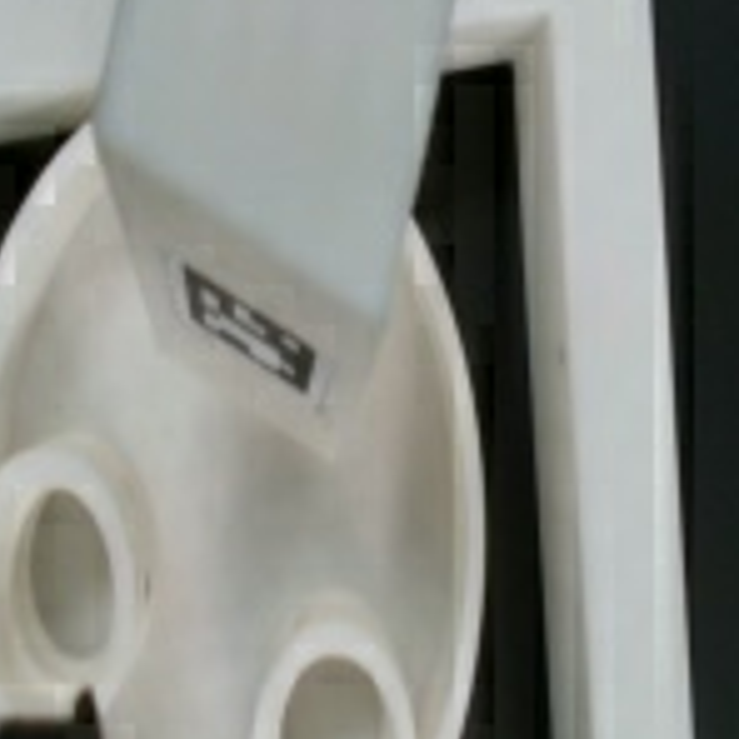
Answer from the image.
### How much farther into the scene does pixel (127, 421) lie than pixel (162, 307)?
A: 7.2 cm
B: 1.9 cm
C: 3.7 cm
C

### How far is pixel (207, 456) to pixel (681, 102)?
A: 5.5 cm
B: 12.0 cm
B

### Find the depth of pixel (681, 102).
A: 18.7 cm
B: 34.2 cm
A

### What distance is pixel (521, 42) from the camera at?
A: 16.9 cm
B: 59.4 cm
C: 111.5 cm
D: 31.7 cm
A

